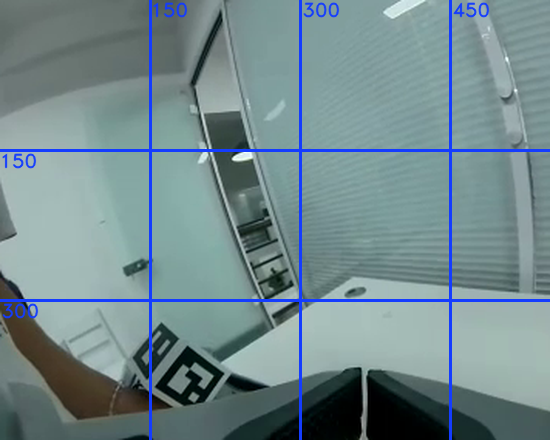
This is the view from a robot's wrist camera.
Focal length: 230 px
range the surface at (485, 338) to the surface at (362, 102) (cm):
68.2
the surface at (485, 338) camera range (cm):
23.9
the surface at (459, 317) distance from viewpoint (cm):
32.0
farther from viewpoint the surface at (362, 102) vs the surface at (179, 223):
surface at (179, 223)
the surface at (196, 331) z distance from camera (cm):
186.0
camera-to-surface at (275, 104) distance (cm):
100.8
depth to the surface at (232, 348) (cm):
194.8
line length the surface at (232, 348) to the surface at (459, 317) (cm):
201.5
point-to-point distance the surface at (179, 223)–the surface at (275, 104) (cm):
128.1
